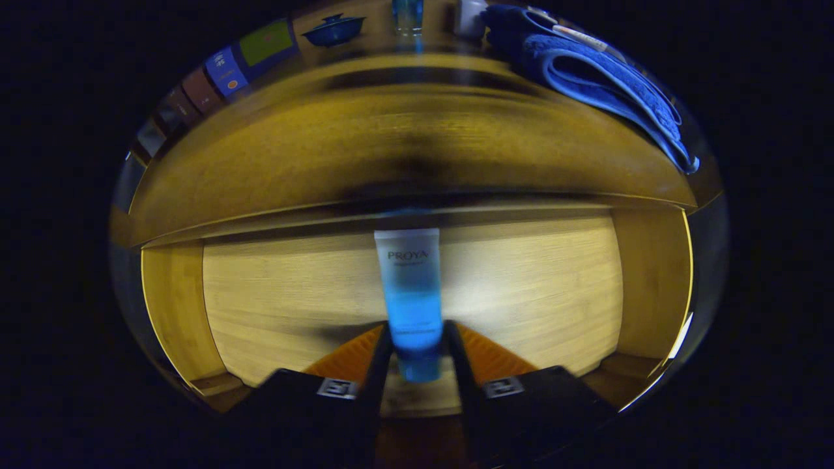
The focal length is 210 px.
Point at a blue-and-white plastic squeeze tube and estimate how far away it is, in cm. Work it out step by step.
Location: (409, 286)
Endpoints: (386, 307), (441, 305)
Apparent span = √((441 − 386)² + (307 − 305)²) = 55 px
True span ≈ 3.3 cm
Depth = focal length × true span / apparent span = 210 × 3.3 / 55 = 12.6 cm
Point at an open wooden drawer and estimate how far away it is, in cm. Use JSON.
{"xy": [293, 293], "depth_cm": 15.0}
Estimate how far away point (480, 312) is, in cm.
14.8
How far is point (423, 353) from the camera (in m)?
0.123
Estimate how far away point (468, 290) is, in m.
0.150
